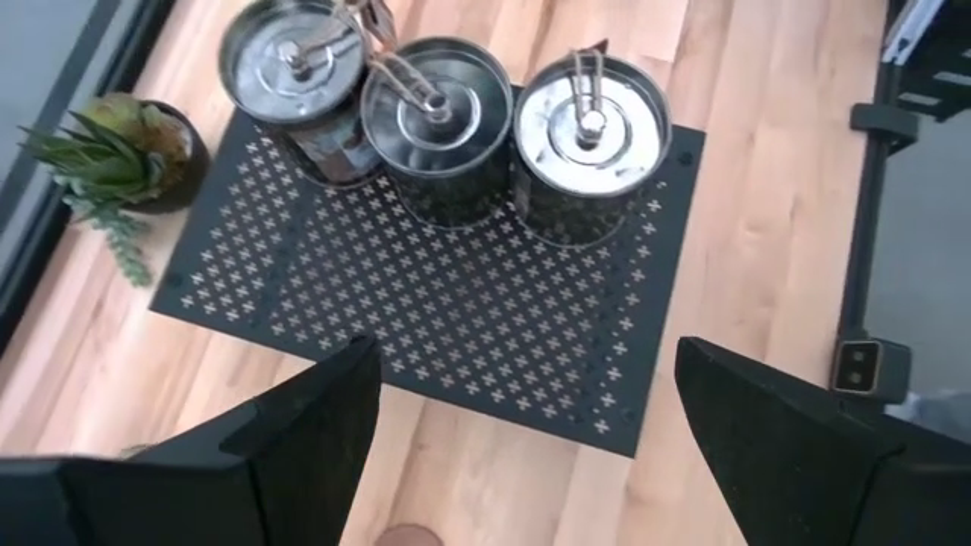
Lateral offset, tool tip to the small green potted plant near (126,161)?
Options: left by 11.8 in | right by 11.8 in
left by 11.8 in

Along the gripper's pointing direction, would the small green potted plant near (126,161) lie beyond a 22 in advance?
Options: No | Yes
No

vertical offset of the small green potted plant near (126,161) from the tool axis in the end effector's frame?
Up by 0.4 in

